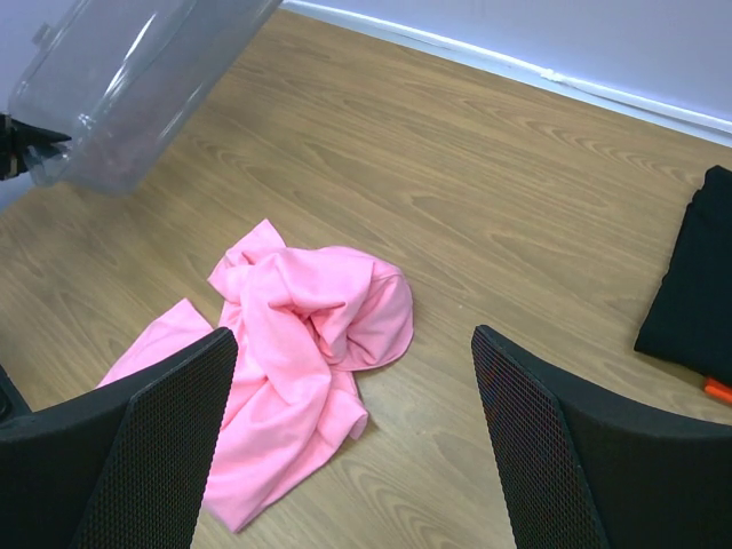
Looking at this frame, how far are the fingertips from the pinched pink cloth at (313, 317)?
27.9 cm
